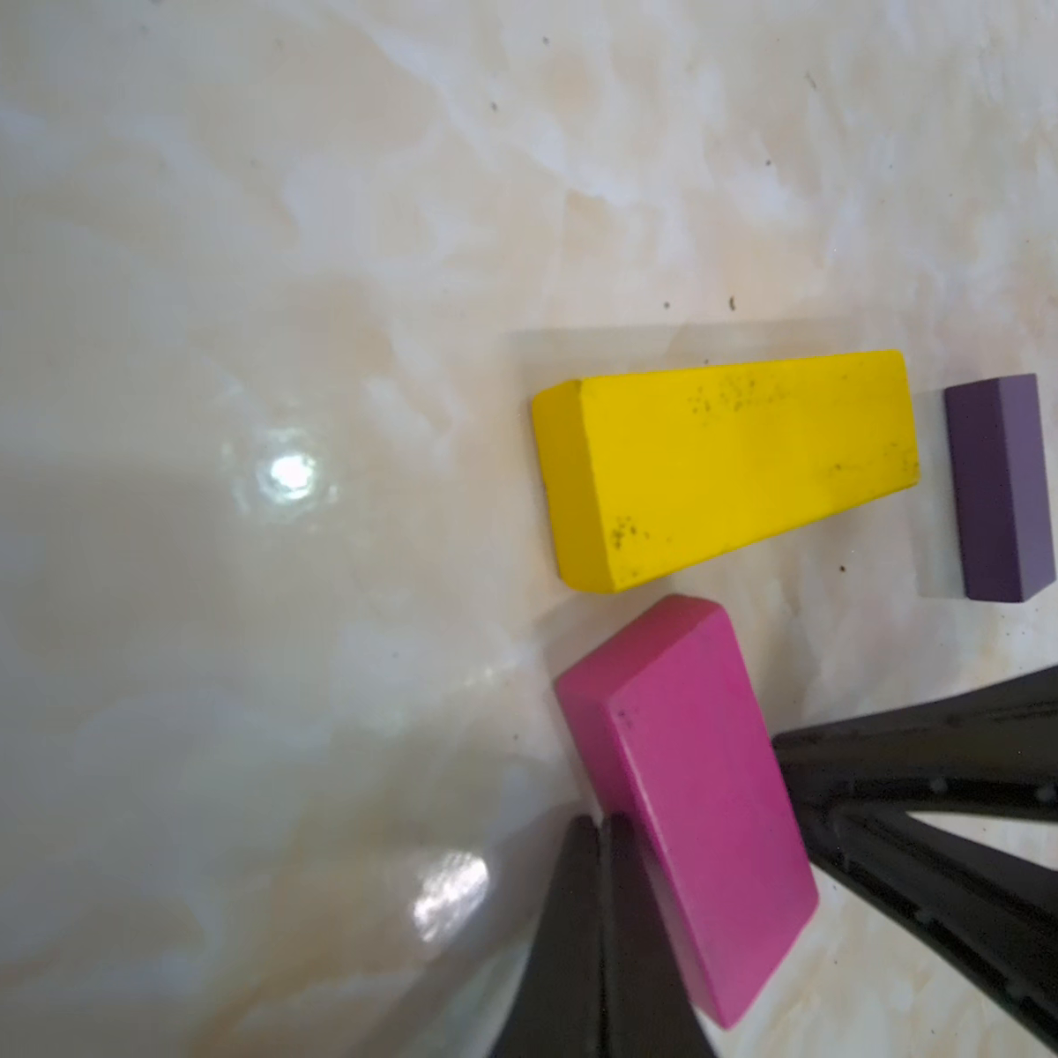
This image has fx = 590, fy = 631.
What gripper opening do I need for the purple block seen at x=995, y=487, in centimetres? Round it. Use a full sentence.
Edge to edge, the purple block seen at x=995, y=487 spans 3 cm.
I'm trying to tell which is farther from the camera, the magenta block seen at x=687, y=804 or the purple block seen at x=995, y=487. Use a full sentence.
From the camera's viewpoint, the farther of the magenta block seen at x=687, y=804 and the purple block seen at x=995, y=487 is the purple block.
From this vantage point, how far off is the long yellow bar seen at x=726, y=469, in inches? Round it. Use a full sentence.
Looking through the camera, the long yellow bar seen at x=726, y=469 is about 4 in away.
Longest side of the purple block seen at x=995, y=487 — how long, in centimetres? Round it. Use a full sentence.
Along its longest axis, the purple block seen at x=995, y=487 measures 6 cm.
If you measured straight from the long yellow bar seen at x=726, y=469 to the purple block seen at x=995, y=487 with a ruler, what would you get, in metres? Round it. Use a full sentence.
Going straight from the long yellow bar seen at x=726, y=469 to the purple block seen at x=995, y=487 covers 0.11 m.
